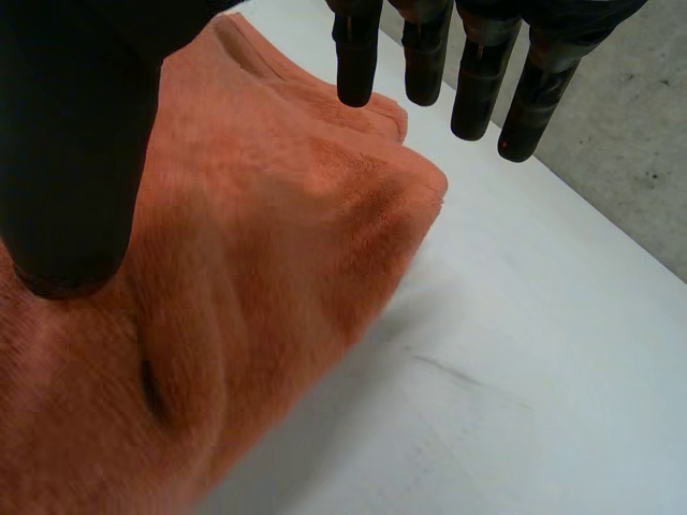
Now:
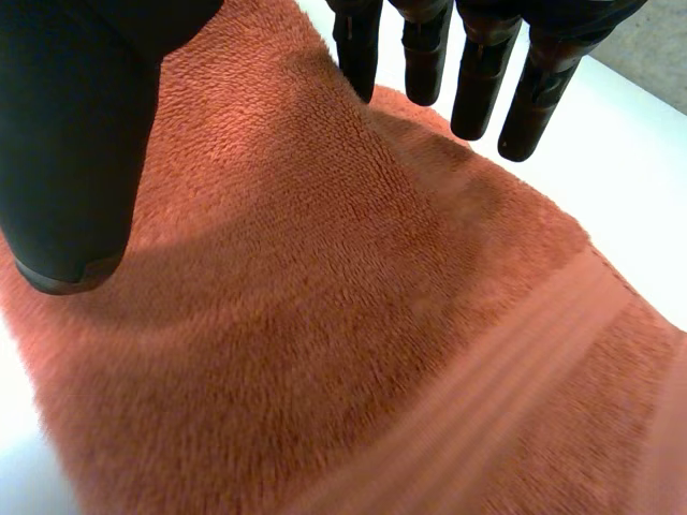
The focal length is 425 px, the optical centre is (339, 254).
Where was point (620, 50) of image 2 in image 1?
[566, 161]
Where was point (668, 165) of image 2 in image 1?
[598, 289]
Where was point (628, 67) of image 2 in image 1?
[572, 177]
